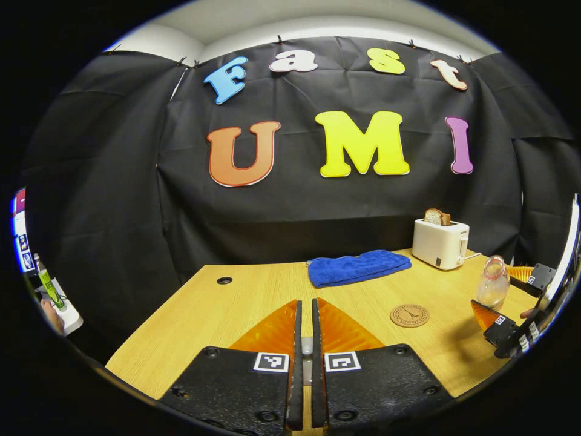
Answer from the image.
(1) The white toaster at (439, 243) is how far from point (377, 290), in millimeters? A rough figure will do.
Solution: 274 mm
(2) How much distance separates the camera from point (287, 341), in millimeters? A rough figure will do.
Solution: 88 mm
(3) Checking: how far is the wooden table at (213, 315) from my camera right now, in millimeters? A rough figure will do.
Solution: 379 mm
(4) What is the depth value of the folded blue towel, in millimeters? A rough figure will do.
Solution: 526 mm
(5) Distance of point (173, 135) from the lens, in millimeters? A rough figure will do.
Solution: 690 mm
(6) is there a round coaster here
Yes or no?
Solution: yes
